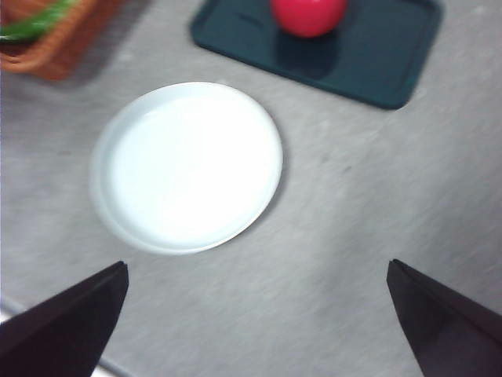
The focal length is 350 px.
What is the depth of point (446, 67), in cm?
38.2
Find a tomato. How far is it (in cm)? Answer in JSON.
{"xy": [307, 14], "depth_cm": 35.8}
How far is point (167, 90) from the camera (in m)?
0.380
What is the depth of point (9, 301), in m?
0.330
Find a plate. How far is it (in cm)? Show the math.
Location: (187, 165)
Edges: (96, 212), (274, 123)
Apparent size = √((274 - 96)² + (212 - 123)²) = 199 px
Physical size ≈ 19.9 cm
Depth = focal length · physical size / apparent size = 350 · 19.9 / 199 = 35.0 cm
